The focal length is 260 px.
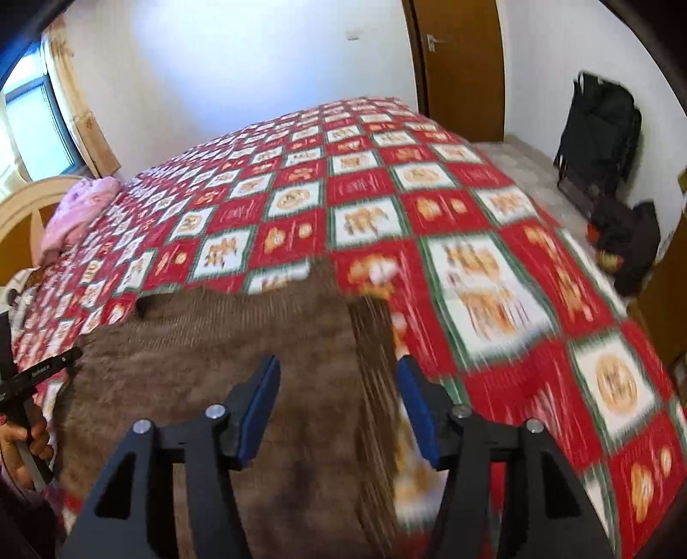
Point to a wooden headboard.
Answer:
(26,202)

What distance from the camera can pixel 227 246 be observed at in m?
0.341

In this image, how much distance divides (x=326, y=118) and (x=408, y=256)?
70.0cm

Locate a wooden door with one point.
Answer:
(464, 65)

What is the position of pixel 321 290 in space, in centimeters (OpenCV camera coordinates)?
(-1.3, -0.1, 22.2)

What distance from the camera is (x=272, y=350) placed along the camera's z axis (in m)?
0.200

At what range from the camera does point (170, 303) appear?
27.7 cm

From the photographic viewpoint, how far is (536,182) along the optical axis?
4.480 ft

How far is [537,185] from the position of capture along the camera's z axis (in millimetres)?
1337

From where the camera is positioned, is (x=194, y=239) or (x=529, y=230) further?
(x=194, y=239)

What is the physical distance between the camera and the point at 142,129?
1477mm

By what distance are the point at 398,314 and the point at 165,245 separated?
403mm

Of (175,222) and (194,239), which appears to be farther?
(175,222)

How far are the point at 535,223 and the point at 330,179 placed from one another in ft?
1.028

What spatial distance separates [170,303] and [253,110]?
6.765ft

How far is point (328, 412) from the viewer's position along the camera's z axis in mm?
155

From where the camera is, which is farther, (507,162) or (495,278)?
(507,162)

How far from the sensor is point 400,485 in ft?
0.397

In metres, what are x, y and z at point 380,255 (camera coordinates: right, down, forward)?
(0.045, -0.037, 0.262)
